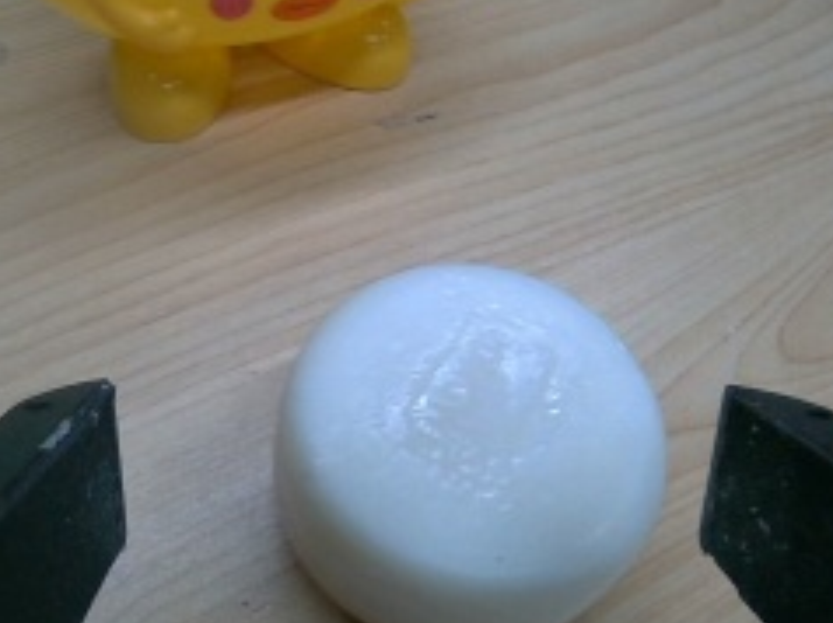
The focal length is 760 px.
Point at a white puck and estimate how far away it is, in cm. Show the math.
Pixel: (474, 453)
Edges: (274, 456), (666, 456)
Span in pixels = 666 − 274 = 392 px
True span ≈ 6.3 cm
Distance = focal length × true span ÷ span in pixels = 760 × 6.3 ÷ 392 = 12.2 cm
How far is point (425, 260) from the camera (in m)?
0.187
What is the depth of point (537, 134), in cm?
21.6
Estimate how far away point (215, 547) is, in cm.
14.4
